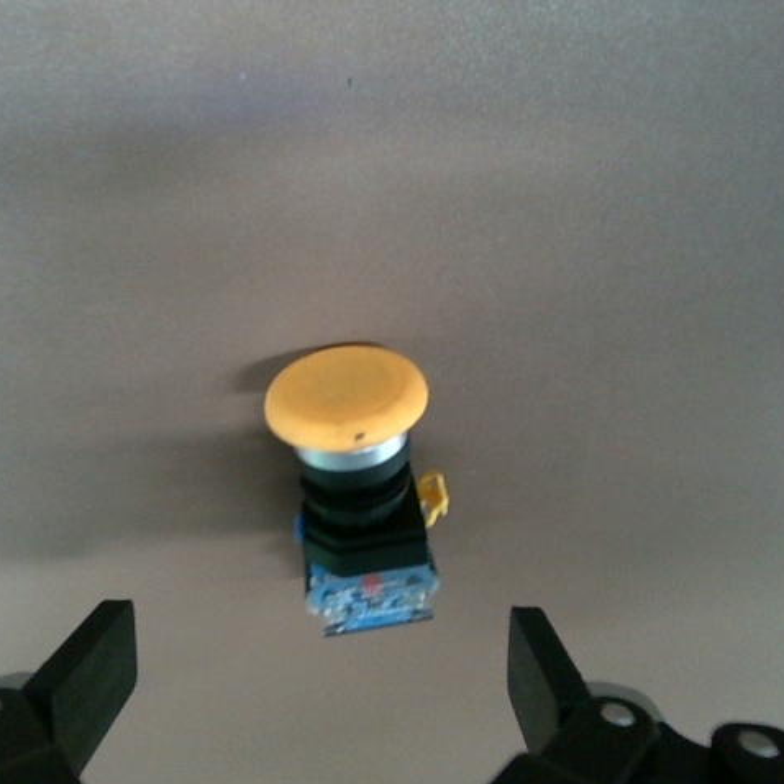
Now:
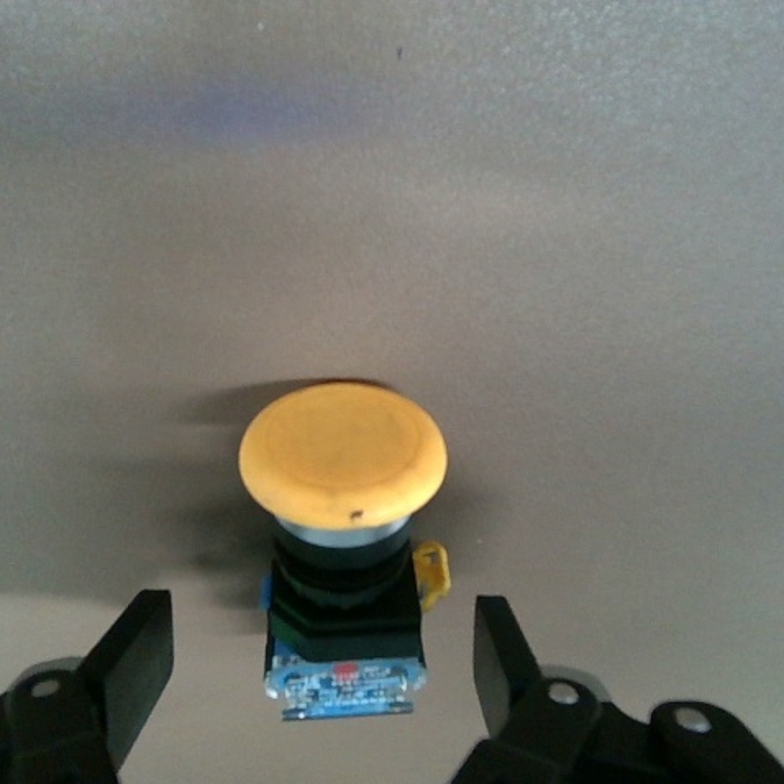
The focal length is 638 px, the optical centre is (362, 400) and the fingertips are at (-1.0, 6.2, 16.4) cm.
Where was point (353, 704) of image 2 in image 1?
[381, 615]
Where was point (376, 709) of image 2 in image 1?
[401, 618]
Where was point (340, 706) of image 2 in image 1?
[371, 617]
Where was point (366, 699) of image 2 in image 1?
[392, 609]
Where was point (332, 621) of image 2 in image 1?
[354, 539]
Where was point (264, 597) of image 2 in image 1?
[298, 531]
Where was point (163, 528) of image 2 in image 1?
[211, 487]
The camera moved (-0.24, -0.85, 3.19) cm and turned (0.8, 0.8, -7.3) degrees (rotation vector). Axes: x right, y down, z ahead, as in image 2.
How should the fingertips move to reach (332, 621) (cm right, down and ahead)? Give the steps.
Same point in image 1: (354, 539)
Lens distortion: small
With the camera's turn undone = (354, 539) rotated by (-0.8, -0.8, 7.3) degrees = (327, 546)
Parallax in y = 546 − 621 = -75 px
Pixels from centre = 546 − 400 = 146 px
Depth = (focal length × move down − pixels from centre × move ahead) / parallax = (638 × (-0.85) − 146 × 3.19) / (-75) = (-542.3 − 465.74) / (-75) = -1008.04 / (-75) = 13.4 cm
Right of the camera = (x − centre x) × depth / focal length = (332 − 362) × 13.4 / 638 = -0.6 cm
Down from the camera = (y − centre y) × depth / focal length = (621 − 400) × 13.4 / 638 = 4.6 cm
Offset = (right, down, depth) − fingertips = (-0.6, 4.6, 13.4) − (-1.0, 6.2, 16.4) = (0.4, -1.6, -3.0) cm
If I closed now, would that point be between the fingertips? maybe
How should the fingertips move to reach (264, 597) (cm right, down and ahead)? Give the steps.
Same point in image 1: (298, 531)
Lens distortion: small
With the camera's turn undone = (298, 531) rotated by (-0.8, -0.8, 7.3) degrees = (272, 531)
Parallax in y = 531 − 597 = -66 px
Pixels from centre = 531 − 400 = 131 px
Depth = (focal length × move down − pixels from centre × move ahead) / parallax = (638 × (-0.85) − 131 × 3.19) / (-66) = (-542.3 − 417.89) / (-66) = -960.19 / (-66) = 14.5 cm
Right of the camera = (x − centre x) × depth / focal length = (264 − 362) × 14.5 / 638 = -2.2 cm
Down from the camera = (y − centre y) × depth / focal length = (597 − 400) × 14.5 / 638 = 4.5 cm
Offset = (right, down, depth) − fingertips = (-2.2, 4.5, 14.5) − (-1.0, 6.2, 16.4) = (-1.2, -1.7, -1.9) cm
If I closed now, would that point be between the fingertips? no
